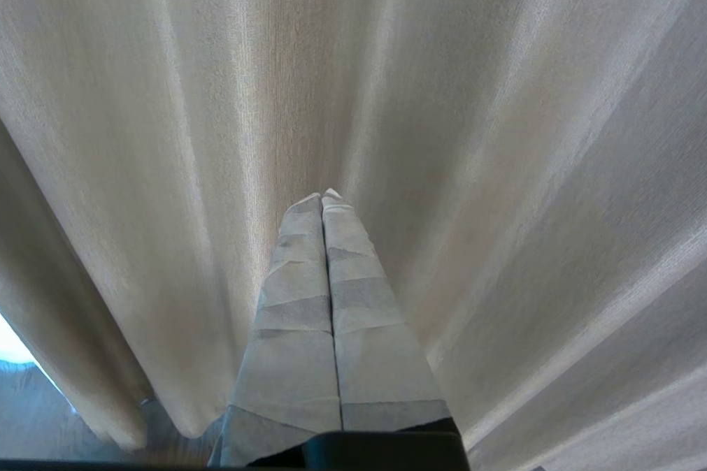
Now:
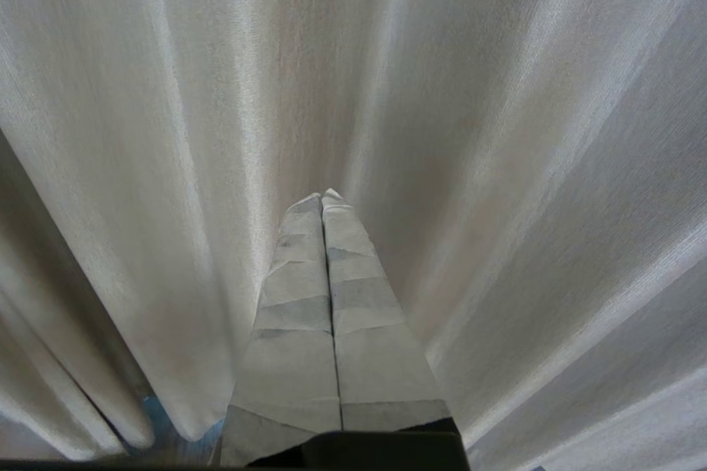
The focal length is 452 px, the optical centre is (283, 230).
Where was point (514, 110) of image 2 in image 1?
[508, 106]
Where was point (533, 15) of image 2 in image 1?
[527, 12]
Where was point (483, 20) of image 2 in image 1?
[477, 17]
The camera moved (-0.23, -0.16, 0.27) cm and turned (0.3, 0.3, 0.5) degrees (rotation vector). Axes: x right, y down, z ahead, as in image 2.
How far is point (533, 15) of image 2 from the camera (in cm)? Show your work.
Match in image 1: (527, 12)
Lens distortion: small
Without the rotation = (527, 12) rotated by (-0.3, -0.3, -0.5) degrees = (521, 13)
Disparity in x = 521 − 533 = -12 px
Pixels from centre = 521 − 283 = 238 px
Depth = (focal length × move right − pixels from centre × move ahead) / disparity = (452 × (-0.23) − 238 × 0.27) / (-12) = (-103.96 − 64.26) / (-12) = -168.22 / (-12) = 14.0 cm
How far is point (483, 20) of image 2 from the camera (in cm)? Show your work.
Match in image 1: (477, 17)
Lens distortion: small
Without the rotation = (477, 17) rotated by (-0.3, -0.3, -0.5) degrees = (472, 19)
Disparity in x = 472 − 483 = -11 px
Pixels from centre = 472 − 283 = 189 px
Depth = (focal length × move right − pixels from centre × move ahead) / disparity = (452 × (-0.23) − 189 × 0.27) / (-11) = (-103.96 − 51.03) / (-11) = -154.99 / (-11) = 14.1 cm
